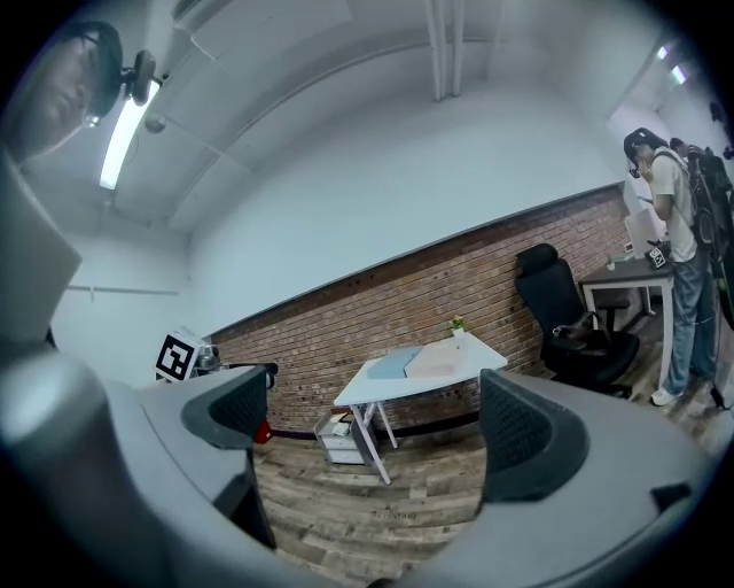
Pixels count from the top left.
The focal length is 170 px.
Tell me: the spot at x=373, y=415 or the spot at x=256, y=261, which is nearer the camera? spot at x=373, y=415
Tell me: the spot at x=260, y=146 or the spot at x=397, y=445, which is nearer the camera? spot at x=397, y=445
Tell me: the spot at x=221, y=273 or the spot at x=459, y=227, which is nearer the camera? spot at x=459, y=227
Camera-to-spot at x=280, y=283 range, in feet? 4.7
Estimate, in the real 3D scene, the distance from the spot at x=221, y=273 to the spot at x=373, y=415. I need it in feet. 7.2
